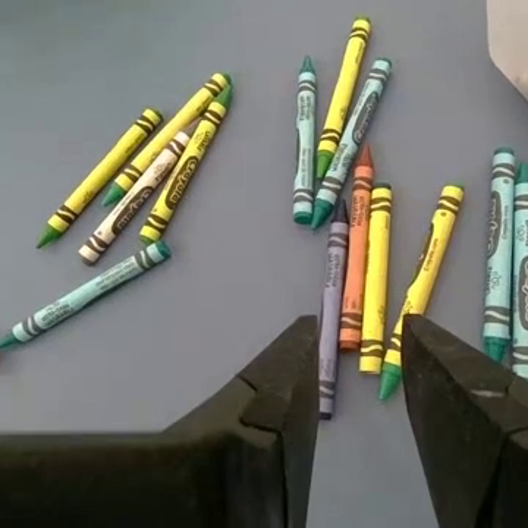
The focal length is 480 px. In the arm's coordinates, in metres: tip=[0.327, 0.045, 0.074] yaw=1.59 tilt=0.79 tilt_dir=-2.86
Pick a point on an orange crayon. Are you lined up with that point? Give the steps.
Orange crayon: at (351, 320)
Where the gripper would land, going straight down: (397, 389)
Offset right in the picture ≈ -0.015 m
Offset up in the picture ≈ 0.026 m
Picture right, in the arm's axes = (cos(yaw), sin(yaw)) = (cos(1.59), sin(1.59)) = (-0.019, 1.000)
Picture up, in the arm's axes = (-sin(yaw), cos(yaw)) = (-1.000, -0.019)
Move = offset right · picture right + offset up · picture up = -0.015 · (-0.019, 1.000) + 0.026 · (-1.000, -0.019) = (-0.026, -0.015) m
Goal = tip + move = (0.327, 0.045) + (-0.026, -0.015) = (0.301, 0.030) m
Length of the move = √((-0.026)² + (-0.015)²) = 0.030 m
Lined up (within 0.02 m)? 0.030 ≥ 0.02, so no
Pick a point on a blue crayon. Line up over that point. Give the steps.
Blue crayon: at (357, 125)
Where the gripper would land, going straight down: (397, 389)
Offset right in the picture ≈ -0.011 m
Offset up in the picture ≈ 0.117 m
Picture right, in the arm's axes = (cos(yaw), sin(yaw)) = (cos(1.59), sin(1.59)) = (-0.019, 1.000)
Picture up, in the arm's axes = (-sin(yaw), cos(yaw)) = (-1.000, -0.019)
Move = offset right · picture right + offset up · picture up = -0.011 · (-0.019, 1.000) + 0.117 · (-1.000, -0.019) = (-0.117, -0.013) m
Goal = tip + move = (0.327, 0.045) + (-0.117, -0.013) = (0.210, 0.032) m
Length of the move = √((-0.117)² + (-0.013)²) = 0.118 m
Already lined up (within 0.02 m)? 0.118 ≥ 0.02, so no
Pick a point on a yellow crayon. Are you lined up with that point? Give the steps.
Yellow crayon: at (68, 213)
Where the gripper would land, going straight down: (397, 389)
Offset right in the picture ≈ -0.156 m
Offset up in the picture ≈ 0.088 m
Picture right, in the arm's axes = (cos(yaw), sin(yaw)) = (cos(1.59), sin(1.59)) = (-0.019, 1.000)
Picture up, in the arm's axes = (-sin(yaw), cos(yaw)) = (-1.000, -0.019)
Move = offset right · picture right + offset up · picture up = -0.156 · (-0.019, 1.000) + 0.088 · (-1.000, -0.019) = (-0.085, -0.158) m
Goal = tip + move = (0.327, 0.045) + (-0.085, -0.158) = (0.242, -0.113) m
Length of the move = √((-0.085)² + (-0.158)²) = 0.179 m
Lined up (within 0.02 m)? 0.179 ≥ 0.02, so no
